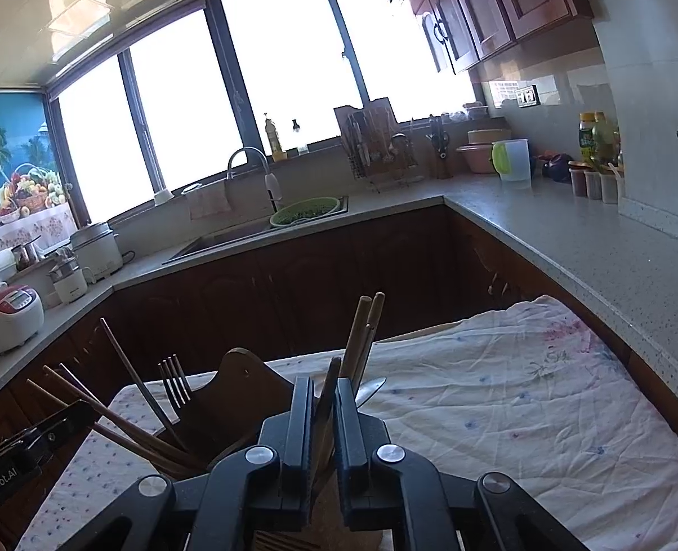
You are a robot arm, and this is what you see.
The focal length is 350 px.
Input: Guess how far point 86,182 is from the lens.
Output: Around 186.8 centimetres.
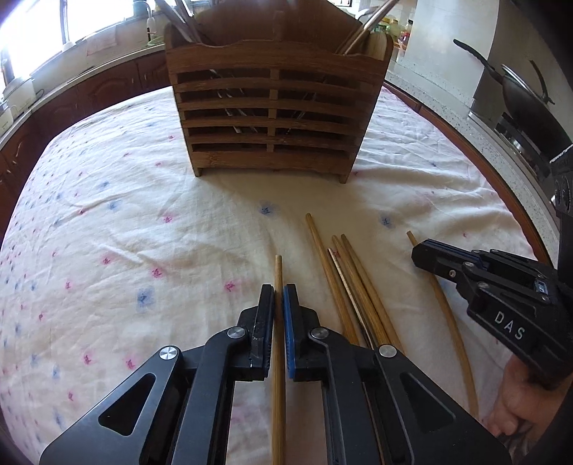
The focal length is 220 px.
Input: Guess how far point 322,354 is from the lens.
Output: Around 7.0 centimetres.
